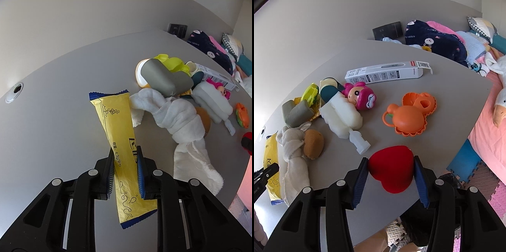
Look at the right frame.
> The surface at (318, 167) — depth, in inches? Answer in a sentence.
The depth of the surface at (318, 167) is 6.3 in.
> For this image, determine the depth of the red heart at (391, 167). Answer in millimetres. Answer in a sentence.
The red heart at (391, 167) sits 101 mm from the camera.
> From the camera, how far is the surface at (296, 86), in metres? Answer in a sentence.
The surface at (296, 86) is at a depth of 0.352 m.
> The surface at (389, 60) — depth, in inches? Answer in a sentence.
Relative to the camera, the surface at (389, 60) sits at a depth of 10.4 in.
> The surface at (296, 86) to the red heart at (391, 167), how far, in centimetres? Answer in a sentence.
A string stretched from the surface at (296, 86) to the red heart at (391, 167) would measure 45.3 cm.
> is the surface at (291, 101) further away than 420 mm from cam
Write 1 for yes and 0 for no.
0
